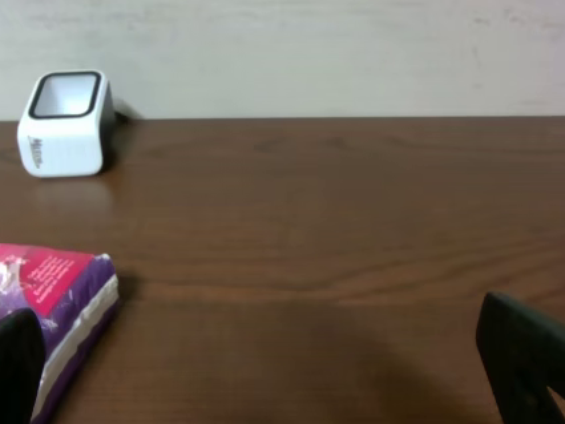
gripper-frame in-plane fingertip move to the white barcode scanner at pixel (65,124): Left: 19.8 cm, down: 6.2 cm
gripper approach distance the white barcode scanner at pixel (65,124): 36.8 cm
